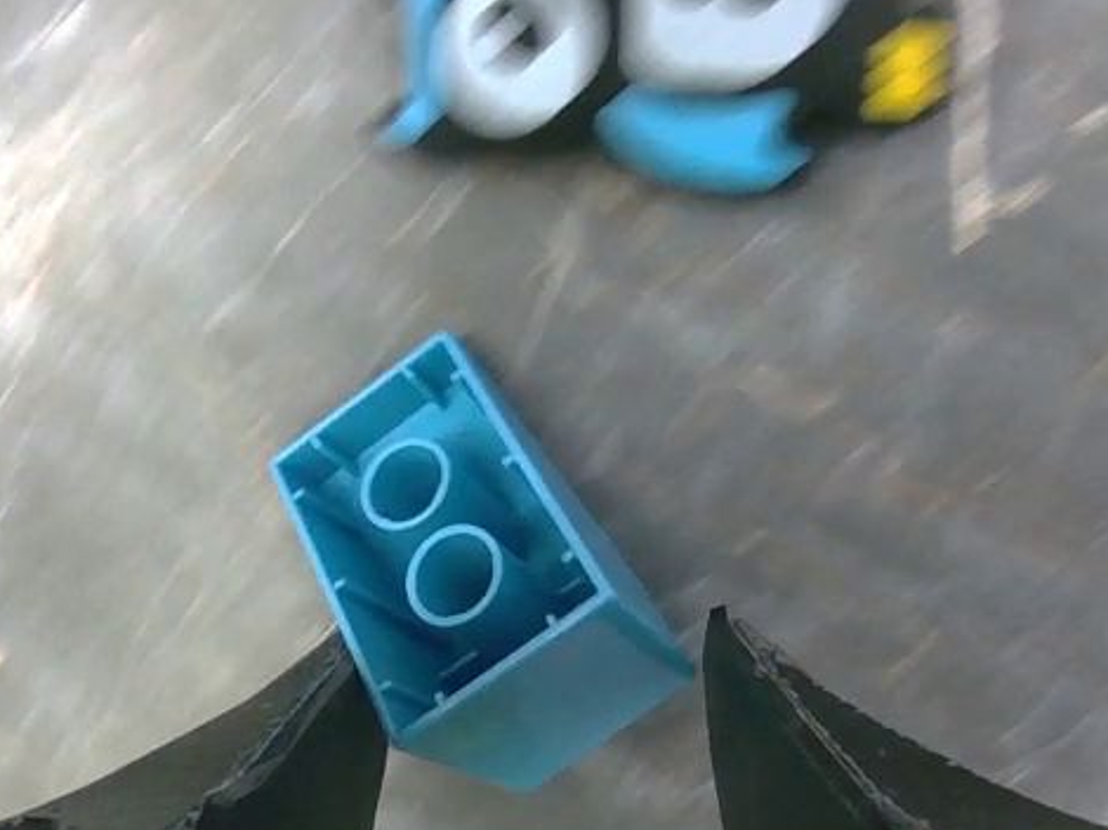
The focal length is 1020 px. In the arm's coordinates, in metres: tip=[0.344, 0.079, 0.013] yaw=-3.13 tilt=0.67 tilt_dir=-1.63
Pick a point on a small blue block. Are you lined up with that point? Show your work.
Small blue block: pixel (515, 649)
Going straight down, the gripper lands at: (545, 639)
Offset right in the picture ~ -0.005 m
Offset up in the picture ~ 0.006 m
Picture right, in the arm's axes = (cos(yaw), sin(yaw)) = (cos(-3.13), sin(-3.13)) = (-1.000, -0.012)
Picture up, in the arm's axes = (-sin(yaw), cos(yaw)) = (0.012, -1.000)
Move = offset right * picture right + offset up * picture up = -0.005 * (-1.000, -0.012) + 0.006 * (0.012, -1.000) = (0.005, -0.006) m
New position = tip + move = (0.344, 0.079) + (0.005, -0.006) = (0.349, 0.073) m
Distance to move = sqrt(0.005**2 + (-0.006)**2) = 0.008 m
Lined up (within 0.02 m)? 0.008 < 0.02, so yes
